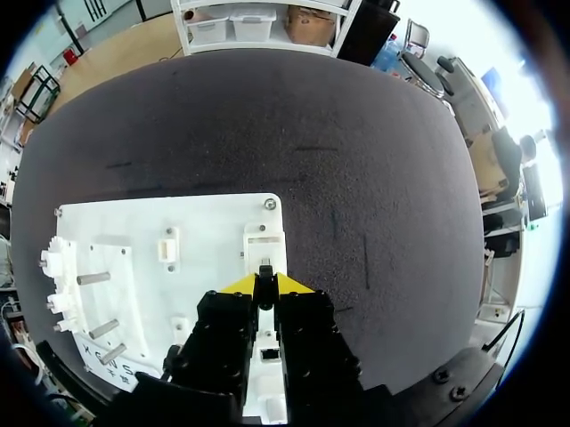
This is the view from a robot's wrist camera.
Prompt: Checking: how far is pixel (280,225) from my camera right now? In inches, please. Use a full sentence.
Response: From the viewpoint of this photo, pixel (280,225) is 6.0 inches away.

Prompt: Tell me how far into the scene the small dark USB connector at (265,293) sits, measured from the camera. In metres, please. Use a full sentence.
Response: In this image, the depth of the small dark USB connector at (265,293) is roughly 0.097 metres.

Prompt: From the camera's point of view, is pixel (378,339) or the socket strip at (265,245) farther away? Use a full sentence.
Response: Looking at the socket strip at (265,245) and pixel (378,339), the one further back is pixel (378,339).

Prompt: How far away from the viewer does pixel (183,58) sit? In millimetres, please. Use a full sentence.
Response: Pixel (183,58) sits 185 millimetres from the camera.

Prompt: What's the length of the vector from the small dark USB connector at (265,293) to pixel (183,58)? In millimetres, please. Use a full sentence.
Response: The direct distance between the small dark USB connector at (265,293) and pixel (183,58) works out to 309 millimetres.

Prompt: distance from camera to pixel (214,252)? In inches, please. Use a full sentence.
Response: The camera sees pixel (214,252) at a depth of 5.6 inches.

